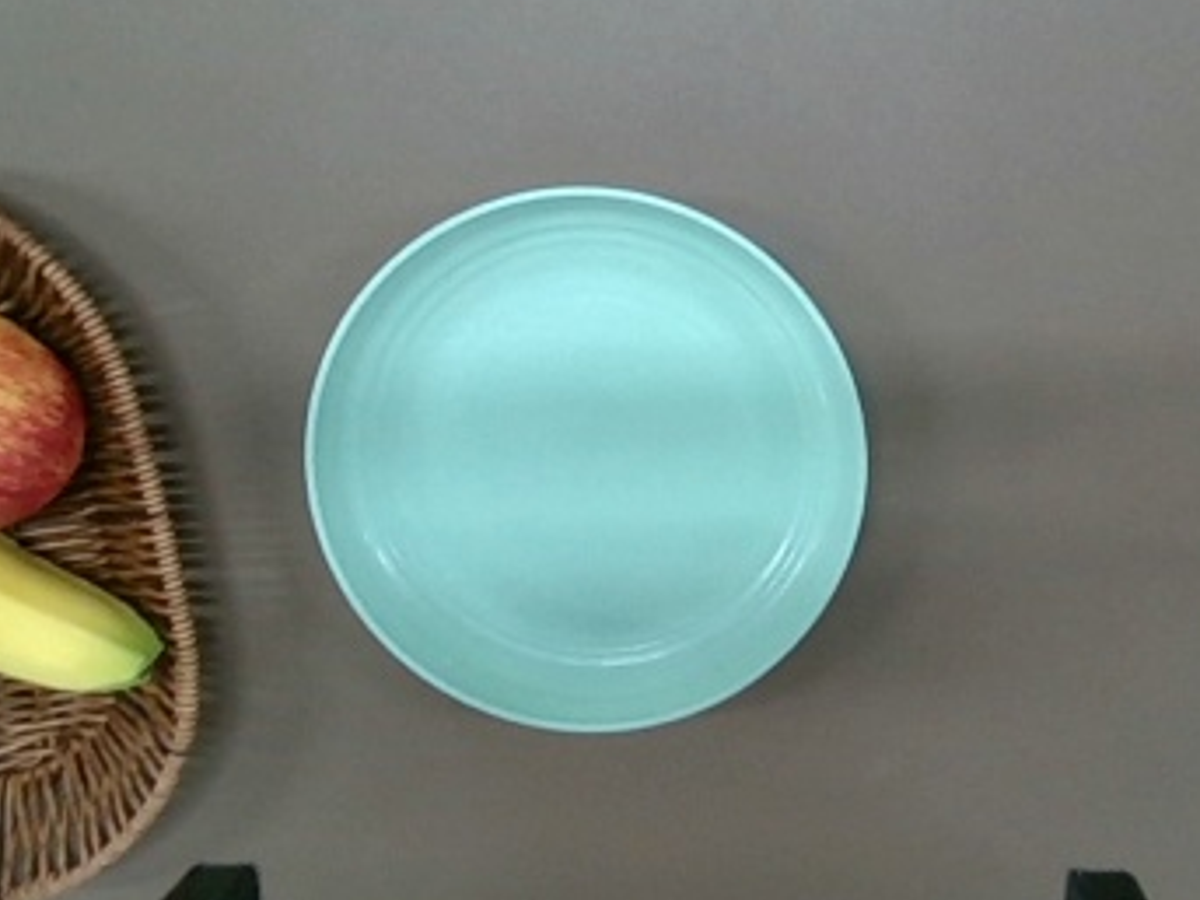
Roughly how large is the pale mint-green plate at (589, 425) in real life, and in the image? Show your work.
Actual size ~ 19.7 cm
Edge pixels: (309, 460), (865, 460)
Apparent size = 865 - 309 = 556 px
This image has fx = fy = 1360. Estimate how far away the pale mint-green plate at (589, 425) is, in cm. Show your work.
Distance from the camera = focal length * actual size / apparent size = 1360 * 19.7 / 556 = 48.2 cm
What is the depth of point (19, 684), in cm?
51.0
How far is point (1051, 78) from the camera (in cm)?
47.7
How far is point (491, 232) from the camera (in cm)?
47.3
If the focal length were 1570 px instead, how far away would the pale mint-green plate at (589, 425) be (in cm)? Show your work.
Distance from the camera = focal length * actual size / apparent size = 1570 * 19.7 / 556 = 55.6 cm
